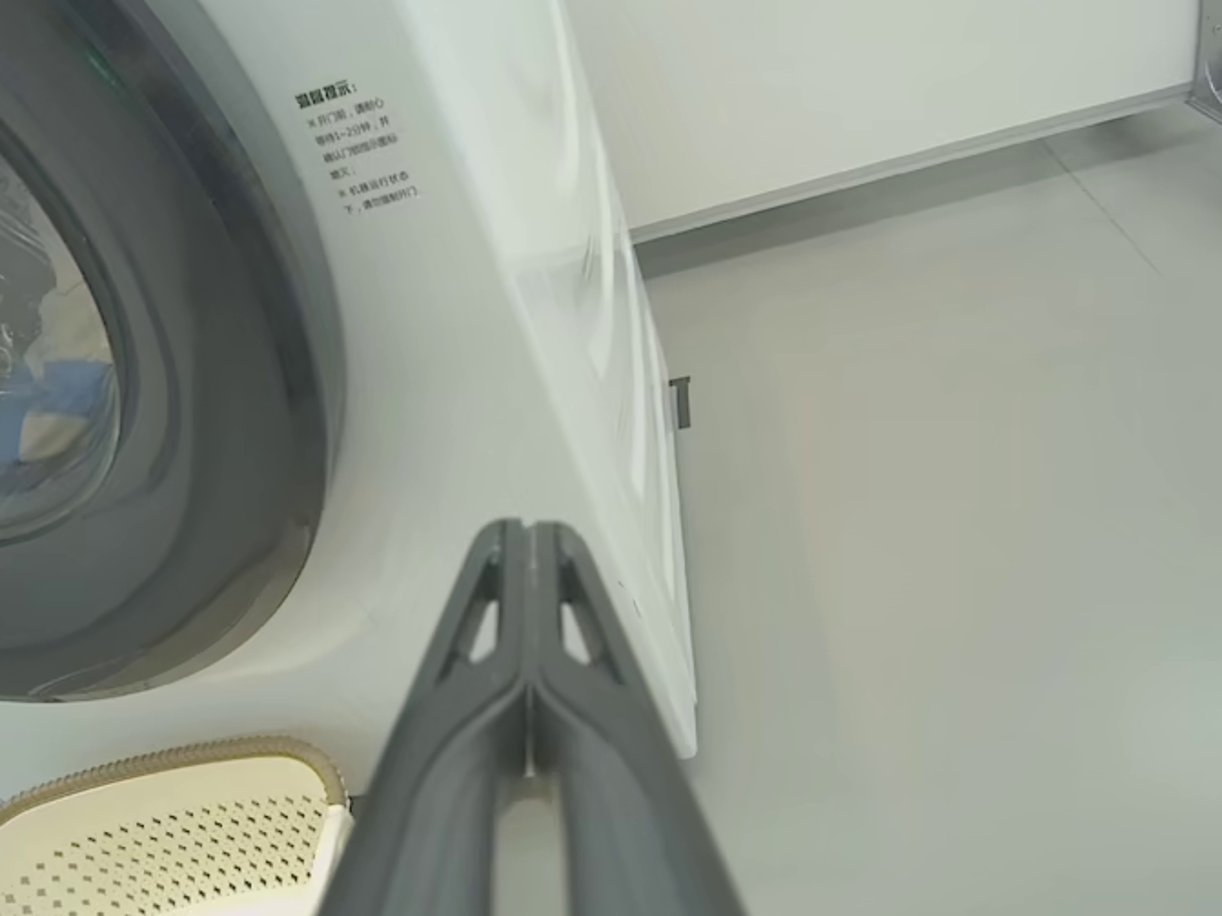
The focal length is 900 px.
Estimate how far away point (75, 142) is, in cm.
28.5
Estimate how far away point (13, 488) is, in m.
0.437
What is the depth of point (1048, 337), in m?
0.730
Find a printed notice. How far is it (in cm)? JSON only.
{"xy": [352, 126], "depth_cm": 29.2}
